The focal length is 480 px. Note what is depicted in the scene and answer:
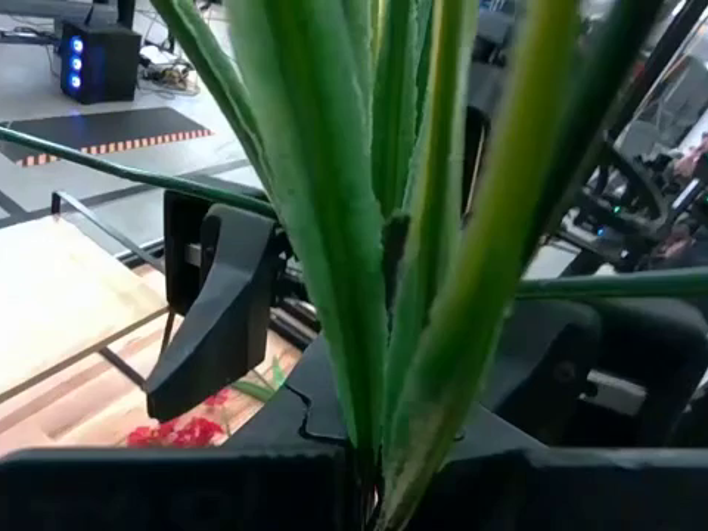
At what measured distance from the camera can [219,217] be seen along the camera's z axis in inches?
6.64

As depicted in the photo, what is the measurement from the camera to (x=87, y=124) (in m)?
2.98

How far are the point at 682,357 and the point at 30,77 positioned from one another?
4166mm

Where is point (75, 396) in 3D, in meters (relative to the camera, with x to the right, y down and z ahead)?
(-0.322, 0.151, 0.524)

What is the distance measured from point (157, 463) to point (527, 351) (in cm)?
11.9

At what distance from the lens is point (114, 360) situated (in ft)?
1.92

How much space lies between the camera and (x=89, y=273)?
19.06 inches

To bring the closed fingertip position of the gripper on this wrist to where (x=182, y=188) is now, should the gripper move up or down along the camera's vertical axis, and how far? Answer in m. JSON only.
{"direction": "up", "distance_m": 0.050}

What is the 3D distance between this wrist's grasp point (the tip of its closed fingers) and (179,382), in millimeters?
51

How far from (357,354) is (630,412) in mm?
120

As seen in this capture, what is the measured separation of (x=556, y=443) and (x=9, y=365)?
1.337 feet

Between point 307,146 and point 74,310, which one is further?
point 74,310

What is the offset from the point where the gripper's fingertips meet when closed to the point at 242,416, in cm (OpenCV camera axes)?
(-14.2, 16.9, 47.7)

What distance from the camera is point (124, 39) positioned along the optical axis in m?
3.15

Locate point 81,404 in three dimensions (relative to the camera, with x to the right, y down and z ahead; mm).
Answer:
(-311, 159, 519)

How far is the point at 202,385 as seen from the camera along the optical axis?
0.445 feet

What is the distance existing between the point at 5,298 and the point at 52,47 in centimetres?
386.1

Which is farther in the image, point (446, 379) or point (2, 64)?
point (2, 64)

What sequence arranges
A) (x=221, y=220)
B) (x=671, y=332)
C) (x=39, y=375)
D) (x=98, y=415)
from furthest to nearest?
(x=98, y=415) → (x=39, y=375) → (x=221, y=220) → (x=671, y=332)

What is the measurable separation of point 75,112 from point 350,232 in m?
3.67

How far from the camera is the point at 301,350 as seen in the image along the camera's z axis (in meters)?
0.72

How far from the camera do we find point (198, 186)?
178 millimetres

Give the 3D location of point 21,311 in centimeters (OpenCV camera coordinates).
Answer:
(-30.6, 4.3, 41.3)

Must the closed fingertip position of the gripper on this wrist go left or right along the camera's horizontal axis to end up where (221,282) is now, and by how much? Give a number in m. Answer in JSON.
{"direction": "left", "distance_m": 0.045}

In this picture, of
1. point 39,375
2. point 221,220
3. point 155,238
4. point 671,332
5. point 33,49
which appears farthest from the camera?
point 33,49

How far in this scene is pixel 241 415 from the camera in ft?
1.92
